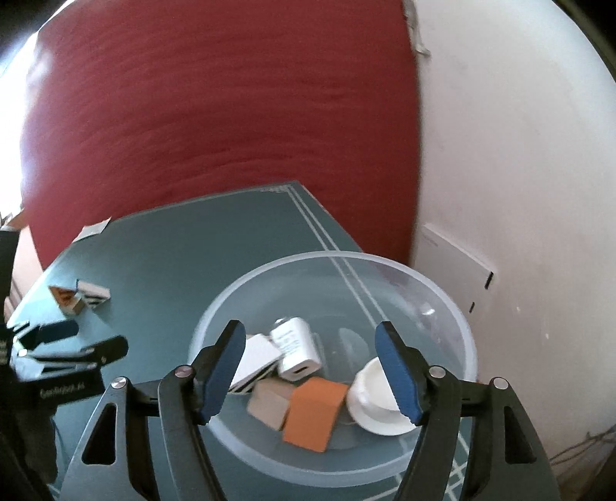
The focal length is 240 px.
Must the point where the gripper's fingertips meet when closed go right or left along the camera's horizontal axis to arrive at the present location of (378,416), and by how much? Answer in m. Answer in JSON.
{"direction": "right", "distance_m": 0.042}

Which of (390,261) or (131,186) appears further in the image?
(131,186)

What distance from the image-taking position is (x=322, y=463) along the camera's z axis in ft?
0.35

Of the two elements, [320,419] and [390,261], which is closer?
[320,419]

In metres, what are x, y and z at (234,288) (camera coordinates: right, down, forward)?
(-0.066, 0.025, 0.206)

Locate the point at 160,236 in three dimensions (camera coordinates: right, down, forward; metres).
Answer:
(-0.306, -0.050, 0.424)

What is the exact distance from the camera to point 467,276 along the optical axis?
0.65 m

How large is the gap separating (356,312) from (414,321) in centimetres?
5.6

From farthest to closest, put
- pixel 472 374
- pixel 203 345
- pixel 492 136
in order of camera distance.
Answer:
pixel 492 136, pixel 203 345, pixel 472 374

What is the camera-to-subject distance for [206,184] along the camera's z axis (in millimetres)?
637

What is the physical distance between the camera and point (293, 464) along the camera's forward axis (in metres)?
0.11

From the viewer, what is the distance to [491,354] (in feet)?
1.80

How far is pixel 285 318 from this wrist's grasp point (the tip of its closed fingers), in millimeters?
98

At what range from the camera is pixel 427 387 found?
66 millimetres

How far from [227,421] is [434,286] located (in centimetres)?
19.2

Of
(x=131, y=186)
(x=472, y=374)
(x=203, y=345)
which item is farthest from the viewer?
(x=131, y=186)

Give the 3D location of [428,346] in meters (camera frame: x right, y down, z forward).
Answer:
(0.100, 0.072, 0.172)

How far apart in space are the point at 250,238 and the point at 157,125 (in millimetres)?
518

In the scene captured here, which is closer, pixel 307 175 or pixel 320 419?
pixel 320 419

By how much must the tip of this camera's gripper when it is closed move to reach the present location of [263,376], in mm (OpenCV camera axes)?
(-32, 43, 19)

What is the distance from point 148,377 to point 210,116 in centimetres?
65.3

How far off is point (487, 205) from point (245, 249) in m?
0.64

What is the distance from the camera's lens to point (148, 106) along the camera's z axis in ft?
1.54

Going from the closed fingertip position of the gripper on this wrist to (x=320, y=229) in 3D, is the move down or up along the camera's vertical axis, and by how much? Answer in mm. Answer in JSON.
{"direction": "up", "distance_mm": 86}

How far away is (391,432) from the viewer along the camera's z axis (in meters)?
0.11

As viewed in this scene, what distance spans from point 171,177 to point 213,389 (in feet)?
2.32

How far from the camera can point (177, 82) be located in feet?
1.51
